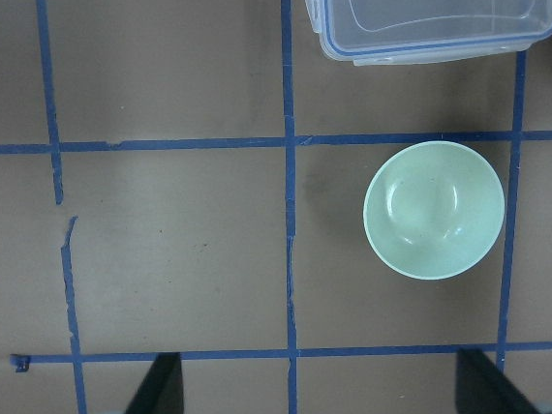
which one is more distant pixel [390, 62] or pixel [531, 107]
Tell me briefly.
Pixel [531, 107].
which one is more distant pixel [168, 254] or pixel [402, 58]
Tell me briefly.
Pixel [168, 254].
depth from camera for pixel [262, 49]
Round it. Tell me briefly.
Close to 45 cm.
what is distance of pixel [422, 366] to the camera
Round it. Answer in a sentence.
It's 52 cm away.
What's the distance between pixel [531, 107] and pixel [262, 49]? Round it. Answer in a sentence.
That's roughly 28 cm.
